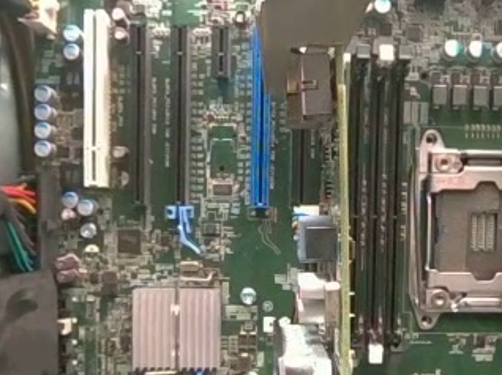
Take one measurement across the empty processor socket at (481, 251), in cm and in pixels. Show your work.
Real size ≈ 8.4 cm
Edge pixels: (480, 312), (483, 149)
Size in pixels = √((483 - 480)² + (312 - 149)²) = 163 px
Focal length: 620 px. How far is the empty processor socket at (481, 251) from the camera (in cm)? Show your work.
Distance = focal length · real size / size in pixels = 620 · 8.4 / 163 = 32.0 cm
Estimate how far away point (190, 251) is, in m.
0.320
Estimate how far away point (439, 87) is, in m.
0.316
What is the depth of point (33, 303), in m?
0.271
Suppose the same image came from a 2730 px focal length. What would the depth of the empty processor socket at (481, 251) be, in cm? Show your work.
Distance = focal length · real size / size in pixels = 2730 · 8.4 / 163 = 140.7 cm
